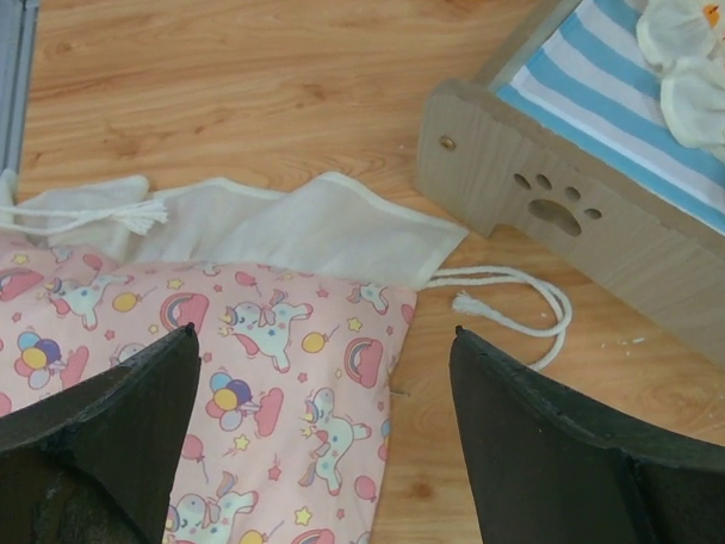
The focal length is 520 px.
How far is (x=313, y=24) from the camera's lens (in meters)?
0.497

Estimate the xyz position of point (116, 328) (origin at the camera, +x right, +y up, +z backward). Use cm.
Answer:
(-15.8, -3.6, -32.0)

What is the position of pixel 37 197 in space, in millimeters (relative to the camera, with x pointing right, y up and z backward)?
(-296, 68, -449)

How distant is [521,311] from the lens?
408mm

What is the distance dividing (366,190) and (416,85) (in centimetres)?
11.8

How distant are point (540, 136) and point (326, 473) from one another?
0.241 m

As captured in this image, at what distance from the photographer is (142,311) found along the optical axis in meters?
0.328

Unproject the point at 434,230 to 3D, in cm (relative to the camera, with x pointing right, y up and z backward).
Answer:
(5.6, 3.2, -41.4)

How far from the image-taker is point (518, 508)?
10.1 cm

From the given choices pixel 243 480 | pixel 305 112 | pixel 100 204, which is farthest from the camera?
pixel 305 112

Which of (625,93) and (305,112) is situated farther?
(305,112)

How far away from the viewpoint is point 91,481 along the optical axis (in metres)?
0.079

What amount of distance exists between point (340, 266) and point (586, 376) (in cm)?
20.1

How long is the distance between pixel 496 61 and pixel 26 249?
1.172 feet

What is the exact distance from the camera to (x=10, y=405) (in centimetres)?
30.6

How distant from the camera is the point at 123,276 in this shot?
0.350 m

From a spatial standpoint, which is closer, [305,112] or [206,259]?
[206,259]

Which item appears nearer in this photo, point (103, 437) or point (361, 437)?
point (103, 437)

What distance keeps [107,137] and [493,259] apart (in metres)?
0.368

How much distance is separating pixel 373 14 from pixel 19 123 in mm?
368

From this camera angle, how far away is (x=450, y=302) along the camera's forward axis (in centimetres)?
41.3

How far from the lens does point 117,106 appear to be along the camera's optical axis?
48.2cm

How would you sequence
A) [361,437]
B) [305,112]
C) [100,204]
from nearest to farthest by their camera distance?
[361,437] < [100,204] < [305,112]
